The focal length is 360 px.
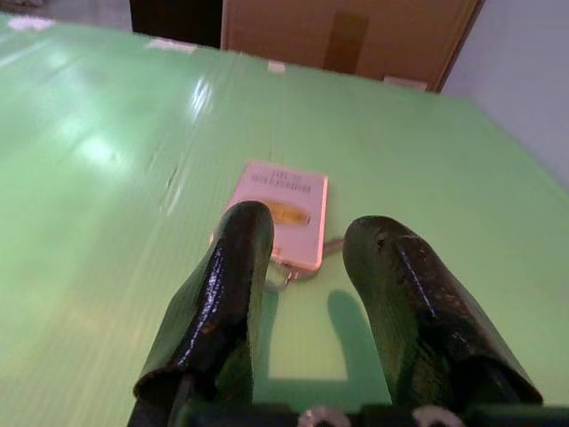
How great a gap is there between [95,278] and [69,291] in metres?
0.010

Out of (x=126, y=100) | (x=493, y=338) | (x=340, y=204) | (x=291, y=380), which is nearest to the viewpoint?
(x=493, y=338)

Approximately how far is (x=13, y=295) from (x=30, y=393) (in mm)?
41

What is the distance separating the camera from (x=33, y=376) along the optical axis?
0.374 ft

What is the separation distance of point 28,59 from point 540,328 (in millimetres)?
442

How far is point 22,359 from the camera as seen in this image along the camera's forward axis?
11.7 centimetres

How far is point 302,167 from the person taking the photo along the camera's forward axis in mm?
264

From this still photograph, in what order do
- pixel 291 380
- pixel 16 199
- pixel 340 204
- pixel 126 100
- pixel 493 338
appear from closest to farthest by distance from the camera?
pixel 493 338 → pixel 291 380 → pixel 16 199 → pixel 340 204 → pixel 126 100

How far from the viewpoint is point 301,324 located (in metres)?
0.150

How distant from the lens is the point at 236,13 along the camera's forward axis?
1.623 feet

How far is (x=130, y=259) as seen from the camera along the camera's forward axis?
0.161m

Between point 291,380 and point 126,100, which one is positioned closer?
point 291,380

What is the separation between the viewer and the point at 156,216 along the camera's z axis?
0.616 feet

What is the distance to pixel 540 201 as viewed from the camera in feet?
1.001

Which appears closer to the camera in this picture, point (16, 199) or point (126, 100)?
point (16, 199)

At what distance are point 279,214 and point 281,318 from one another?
64mm

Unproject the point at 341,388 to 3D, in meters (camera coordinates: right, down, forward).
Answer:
(0.021, 0.067, 0.133)

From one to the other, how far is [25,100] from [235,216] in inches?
10.26

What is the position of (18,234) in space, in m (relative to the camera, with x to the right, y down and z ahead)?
(-0.118, 0.012, 0.158)

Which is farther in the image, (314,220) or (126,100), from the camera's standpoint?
(126,100)

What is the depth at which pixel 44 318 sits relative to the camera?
0.426ft

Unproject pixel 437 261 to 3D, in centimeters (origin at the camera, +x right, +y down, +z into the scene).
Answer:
(2.9, 1.0, 6.9)

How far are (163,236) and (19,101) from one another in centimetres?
18.0
